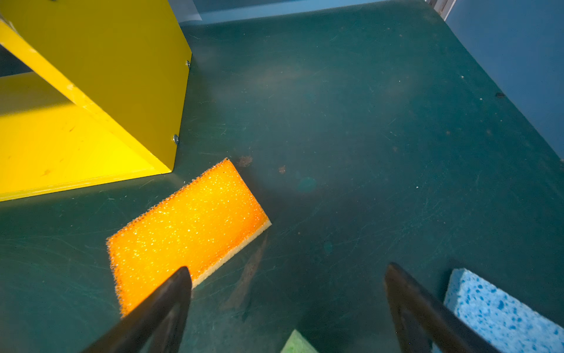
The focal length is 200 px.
> nearest to the jaws — the orange sponge at column 192, row 232 or the green board at column 402, row 167? Tell me briefly.
the orange sponge
> Sideways adjustment for the green sponge at column 300, row 342? Tell me briefly.
0.013 m to the right, roughly.
> In this picture, the bottom yellow board at column 59, row 152 is left of the gripper or right? Answer in a sentence.
I'm going with left.
> how far in front of the tool tip is the green sponge at column 300, row 342, along the approach
Tell me briefly.
0.008 m ahead.
> The bottom yellow board at column 59, row 152: how far in front of the fingers, along the direction the hand points? Tell me briefly.
Estimated 0.143 m.
